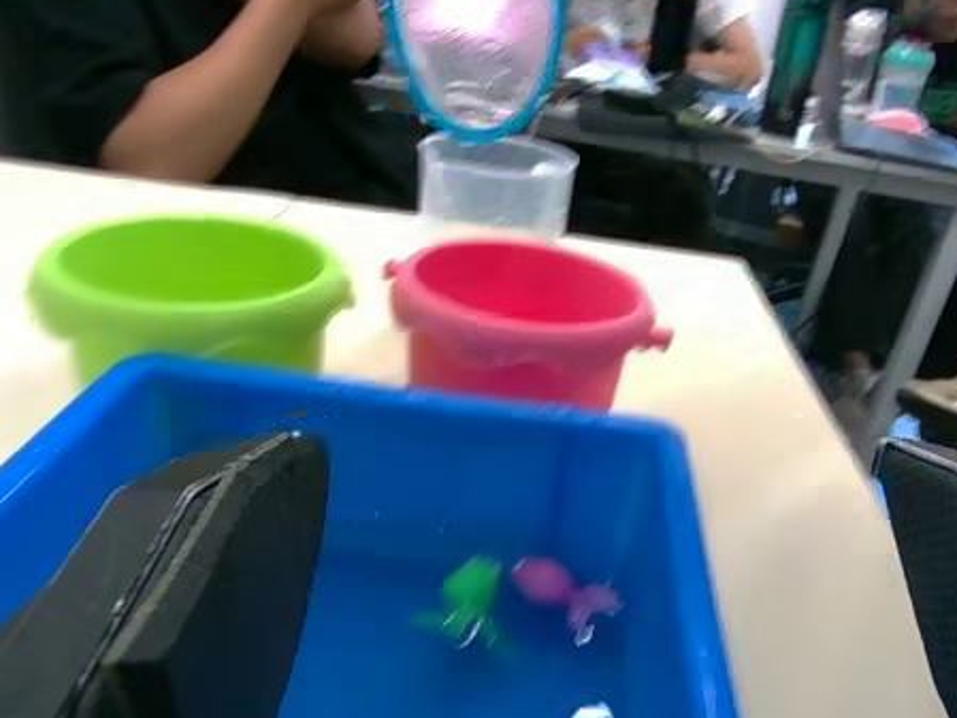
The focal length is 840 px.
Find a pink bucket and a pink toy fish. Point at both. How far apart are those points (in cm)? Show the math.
Pink bucket: at (482, 320), depth ≈ 32.9 cm
Pink toy fish: at (544, 582), depth ≈ 30.3 cm
Offset across the image ≈ 10.1 cm
Depth offset = 32.9 − 30.3 = 2.6 cm
Total distance = √(offset across the image² + depth offset²) = √(10.1² + 2.6²) = 10.4 cm
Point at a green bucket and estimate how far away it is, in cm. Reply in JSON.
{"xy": [122, 312], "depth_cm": 29.7}
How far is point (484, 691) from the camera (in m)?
0.264
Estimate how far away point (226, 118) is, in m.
0.866
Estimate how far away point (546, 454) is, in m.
0.291
